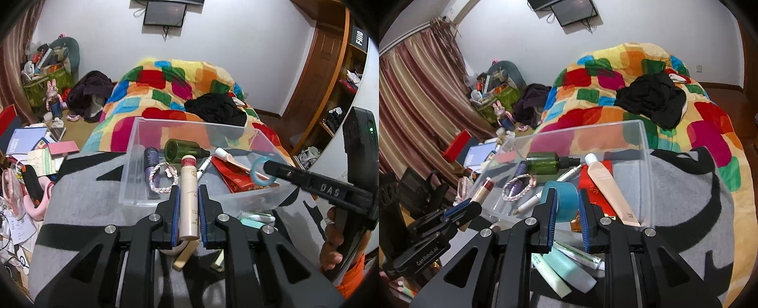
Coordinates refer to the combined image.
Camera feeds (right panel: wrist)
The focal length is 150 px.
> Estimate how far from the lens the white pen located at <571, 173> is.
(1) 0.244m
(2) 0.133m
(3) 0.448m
1
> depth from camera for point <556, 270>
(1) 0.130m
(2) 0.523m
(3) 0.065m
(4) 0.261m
1
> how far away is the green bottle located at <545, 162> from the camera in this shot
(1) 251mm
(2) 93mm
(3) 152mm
1
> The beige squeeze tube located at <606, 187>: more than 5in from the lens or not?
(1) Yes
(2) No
1
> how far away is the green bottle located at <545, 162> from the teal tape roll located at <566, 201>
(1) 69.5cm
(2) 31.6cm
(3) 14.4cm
3
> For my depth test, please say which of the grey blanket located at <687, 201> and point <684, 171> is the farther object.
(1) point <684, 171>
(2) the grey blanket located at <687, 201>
1
